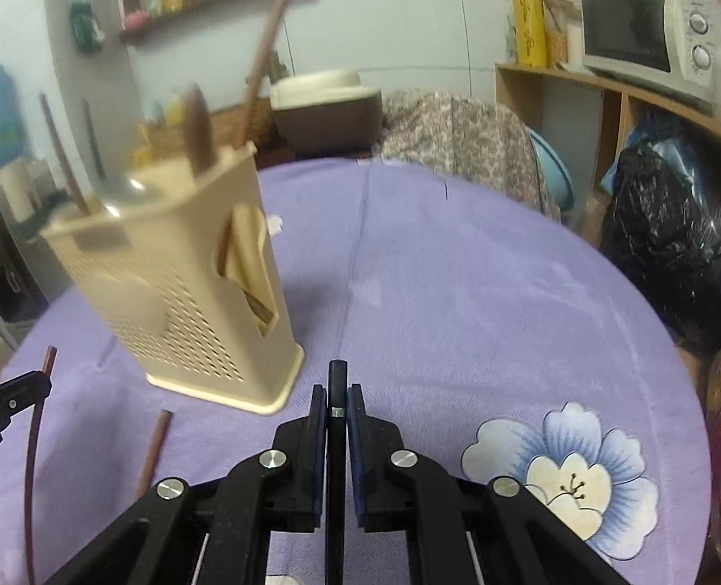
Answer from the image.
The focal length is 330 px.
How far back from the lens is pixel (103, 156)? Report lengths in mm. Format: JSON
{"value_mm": 736}
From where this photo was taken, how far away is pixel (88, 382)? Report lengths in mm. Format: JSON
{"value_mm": 229}
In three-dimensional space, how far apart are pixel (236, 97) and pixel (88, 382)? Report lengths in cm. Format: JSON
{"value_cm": 106.1}
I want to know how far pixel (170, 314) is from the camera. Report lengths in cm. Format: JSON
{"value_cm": 15.3}
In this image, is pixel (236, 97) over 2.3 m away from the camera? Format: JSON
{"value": false}
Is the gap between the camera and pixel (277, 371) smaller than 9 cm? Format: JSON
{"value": false}
